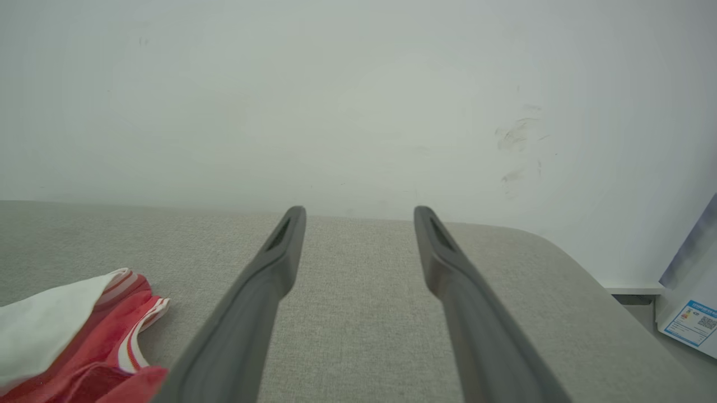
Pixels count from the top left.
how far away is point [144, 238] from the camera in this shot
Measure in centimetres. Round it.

Close to 35 cm.

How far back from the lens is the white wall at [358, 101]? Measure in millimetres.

It's 543 mm away.

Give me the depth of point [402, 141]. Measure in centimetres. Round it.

Somewhere near 58 cm.

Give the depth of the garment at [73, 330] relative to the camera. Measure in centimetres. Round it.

Roughly 19 cm.

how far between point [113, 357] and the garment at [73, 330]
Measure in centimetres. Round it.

Close to 4 cm.

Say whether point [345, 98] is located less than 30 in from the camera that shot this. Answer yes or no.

Yes

